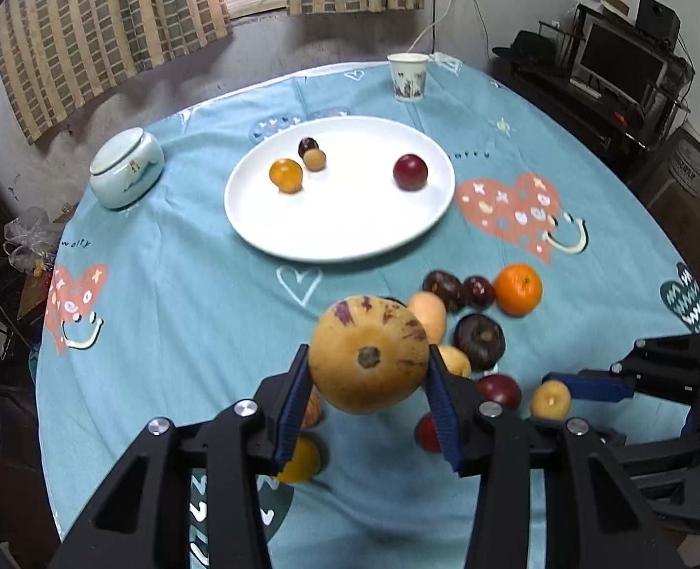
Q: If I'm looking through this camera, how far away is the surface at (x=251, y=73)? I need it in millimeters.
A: 853 mm.
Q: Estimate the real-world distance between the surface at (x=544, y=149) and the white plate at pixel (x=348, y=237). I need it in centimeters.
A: 34.4 cm.
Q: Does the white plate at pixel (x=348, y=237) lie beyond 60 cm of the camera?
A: No.
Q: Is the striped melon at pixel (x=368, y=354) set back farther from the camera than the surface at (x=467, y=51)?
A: No.
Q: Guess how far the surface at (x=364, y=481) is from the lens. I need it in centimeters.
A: 18.6 cm.
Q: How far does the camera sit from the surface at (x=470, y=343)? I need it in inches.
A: 8.6 in.
